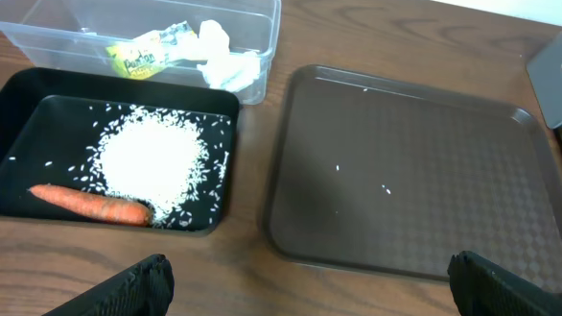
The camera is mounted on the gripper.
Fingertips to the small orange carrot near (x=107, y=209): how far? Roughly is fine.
12 in
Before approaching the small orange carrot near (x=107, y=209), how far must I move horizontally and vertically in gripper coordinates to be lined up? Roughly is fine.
left by 8 in, down by 5 in
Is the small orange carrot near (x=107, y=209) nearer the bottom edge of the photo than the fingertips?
no
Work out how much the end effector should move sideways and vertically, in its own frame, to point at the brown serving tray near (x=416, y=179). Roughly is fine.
right by 6 in, down by 5 in
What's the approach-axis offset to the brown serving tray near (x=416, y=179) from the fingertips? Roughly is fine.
12 in
